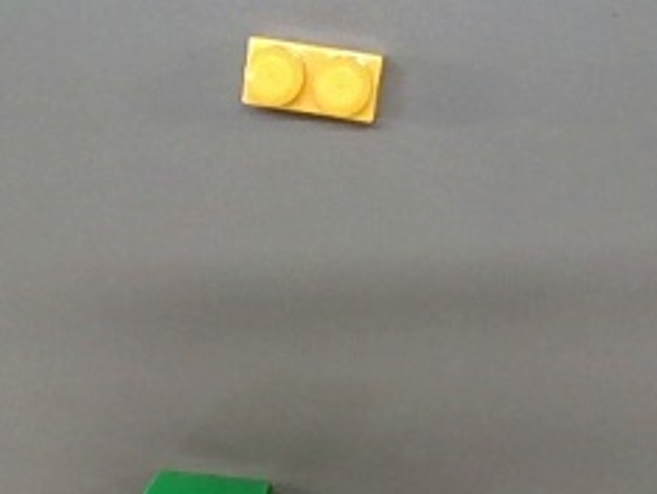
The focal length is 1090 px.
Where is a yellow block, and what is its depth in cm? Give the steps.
Pixel: (301, 77)
Edge pixels: (247, 70), (377, 90)
Size in pixels = √((377 - 247)² + (90 - 70)²) = 132 px
Real size ≈ 6.0 cm
Distance from the camera = focal length × real size / size in pixels = 1090 × 6.0 / 132 = 49.5 cm
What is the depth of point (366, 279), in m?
0.561
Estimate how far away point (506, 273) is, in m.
0.555
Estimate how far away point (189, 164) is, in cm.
55.3
